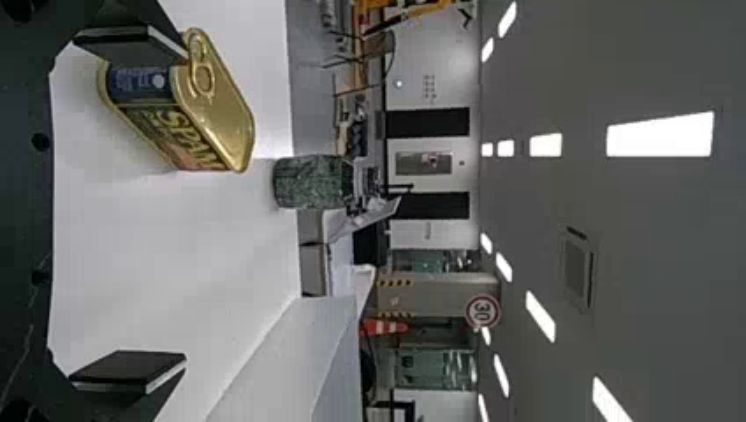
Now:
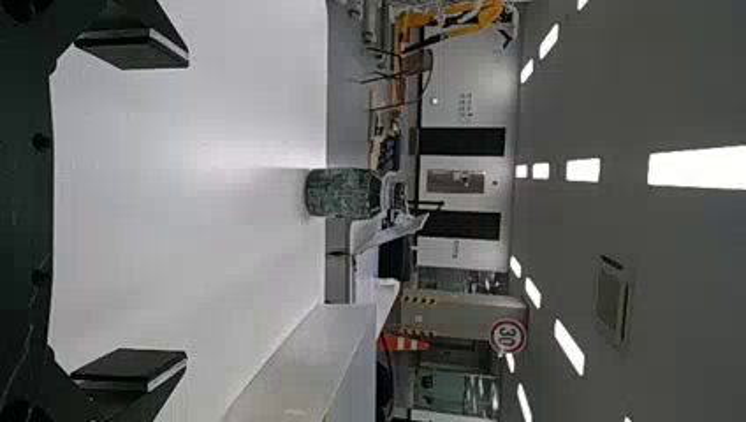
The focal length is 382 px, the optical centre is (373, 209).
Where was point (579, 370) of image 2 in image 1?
[551, 337]
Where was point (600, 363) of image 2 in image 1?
[571, 329]
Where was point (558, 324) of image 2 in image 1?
[530, 296]
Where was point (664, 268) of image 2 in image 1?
[624, 235]
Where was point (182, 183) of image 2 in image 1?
[130, 182]
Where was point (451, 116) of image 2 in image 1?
[415, 98]
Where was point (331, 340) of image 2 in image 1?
[312, 336]
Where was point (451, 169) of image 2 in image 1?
[419, 151]
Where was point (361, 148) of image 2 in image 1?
[327, 135]
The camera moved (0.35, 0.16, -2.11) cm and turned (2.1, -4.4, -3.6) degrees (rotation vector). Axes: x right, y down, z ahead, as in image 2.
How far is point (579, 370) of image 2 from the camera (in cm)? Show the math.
Match in image 1: (551, 337)
Lens distortion: small
Without the rotation = (551, 337) rotated by (-2.1, 4.4, 3.6) degrees = (581, 371)
Shift in x = 581 - 579 = 2 px, too small to triangulate
Depth by eye ≈ 467.1 cm
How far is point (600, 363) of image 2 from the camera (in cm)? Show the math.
Match in image 1: (571, 329)
Lens distortion: small
Without the rotation = (571, 329) rotated by (-2.1, 4.4, 3.6) degrees = (604, 364)
Shift in x = 604 - 600 = 4 px, too small to triangulate
Depth by eye ≈ 417.5 cm
